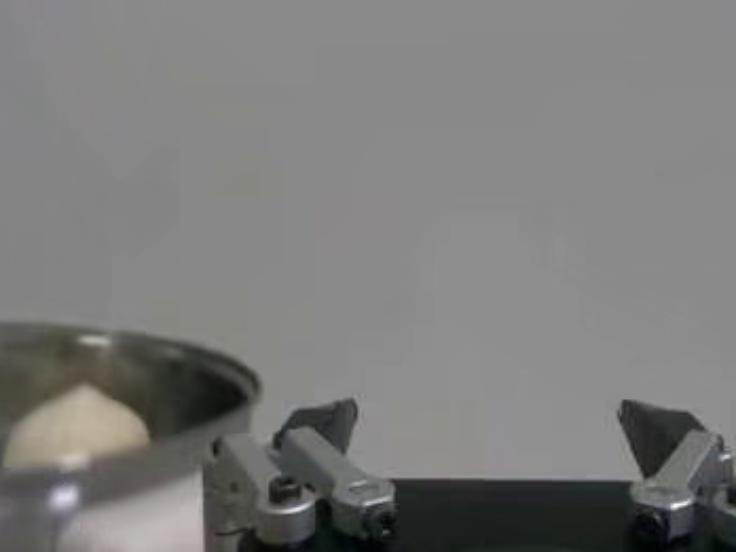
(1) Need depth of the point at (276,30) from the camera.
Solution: Around 70.4 centimetres.
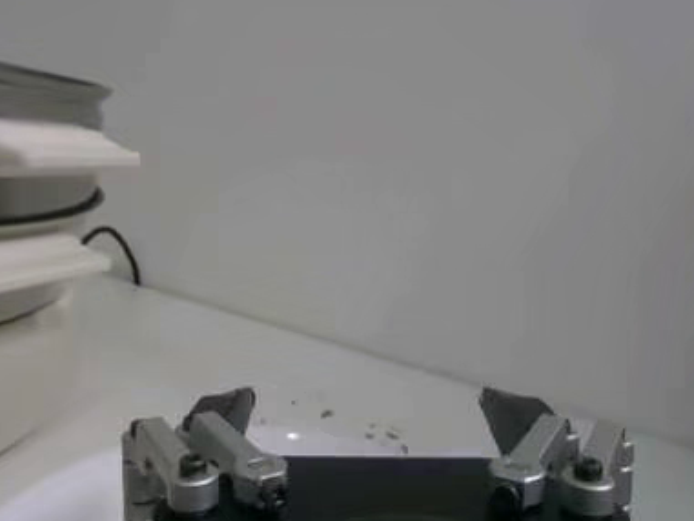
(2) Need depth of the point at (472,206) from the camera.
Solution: Around 57.6 centimetres.
